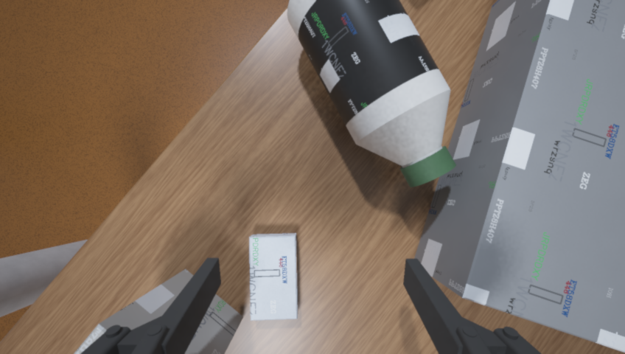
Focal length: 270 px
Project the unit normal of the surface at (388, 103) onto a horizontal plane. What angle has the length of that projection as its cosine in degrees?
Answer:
65°
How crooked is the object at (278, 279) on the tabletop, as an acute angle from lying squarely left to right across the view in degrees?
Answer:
88°
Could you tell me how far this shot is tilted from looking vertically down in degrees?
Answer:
3°
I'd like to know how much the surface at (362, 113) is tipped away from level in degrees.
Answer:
53°
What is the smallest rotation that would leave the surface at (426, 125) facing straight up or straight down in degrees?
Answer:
35°
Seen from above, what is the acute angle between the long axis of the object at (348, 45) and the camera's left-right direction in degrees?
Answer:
62°
